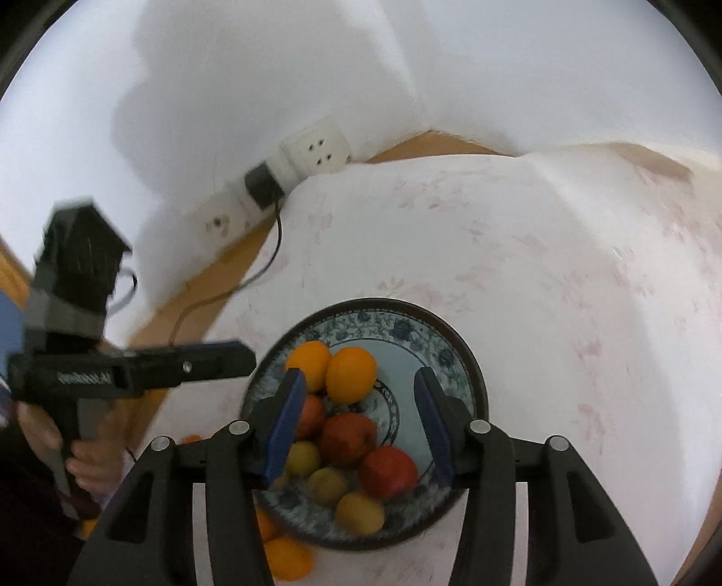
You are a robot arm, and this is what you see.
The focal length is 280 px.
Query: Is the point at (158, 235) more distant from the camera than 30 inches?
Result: No
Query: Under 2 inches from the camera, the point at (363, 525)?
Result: No
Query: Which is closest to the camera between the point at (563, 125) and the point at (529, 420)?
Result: The point at (529, 420)
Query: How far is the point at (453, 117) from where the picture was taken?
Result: 13.0 inches
